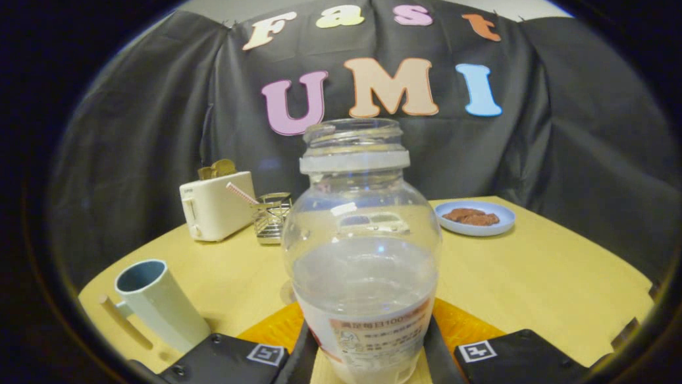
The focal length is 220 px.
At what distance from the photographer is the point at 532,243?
274 mm

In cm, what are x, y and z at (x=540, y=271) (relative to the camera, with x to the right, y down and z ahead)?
(28.9, 12.7, 19.2)

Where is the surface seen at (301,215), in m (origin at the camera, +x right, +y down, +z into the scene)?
(-0.015, 0.010, 0.081)

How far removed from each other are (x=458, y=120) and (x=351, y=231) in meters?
0.820

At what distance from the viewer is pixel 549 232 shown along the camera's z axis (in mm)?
291

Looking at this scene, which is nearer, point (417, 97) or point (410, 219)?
point (410, 219)

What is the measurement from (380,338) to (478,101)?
3.009 ft

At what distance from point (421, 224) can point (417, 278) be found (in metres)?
0.024

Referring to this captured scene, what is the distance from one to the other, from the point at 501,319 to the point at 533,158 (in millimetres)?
838

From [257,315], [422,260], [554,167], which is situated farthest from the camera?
[554,167]

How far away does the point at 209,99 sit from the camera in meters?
0.891

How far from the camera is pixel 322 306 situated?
0.229ft

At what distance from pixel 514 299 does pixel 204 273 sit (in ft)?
1.545

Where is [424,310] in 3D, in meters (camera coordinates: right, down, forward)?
(0.033, 0.056, 0.071)

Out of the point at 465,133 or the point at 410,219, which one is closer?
the point at 410,219

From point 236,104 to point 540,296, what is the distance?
47.98 inches

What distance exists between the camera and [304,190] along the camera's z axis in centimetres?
87.2

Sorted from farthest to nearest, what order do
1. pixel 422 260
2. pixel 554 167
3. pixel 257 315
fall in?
1. pixel 554 167
2. pixel 257 315
3. pixel 422 260

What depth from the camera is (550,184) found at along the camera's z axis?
594 millimetres

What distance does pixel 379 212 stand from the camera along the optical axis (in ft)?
0.240

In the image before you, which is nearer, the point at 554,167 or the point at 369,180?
the point at 369,180

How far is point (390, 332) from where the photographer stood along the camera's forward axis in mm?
66

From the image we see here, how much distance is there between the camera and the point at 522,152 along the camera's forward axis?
634 millimetres
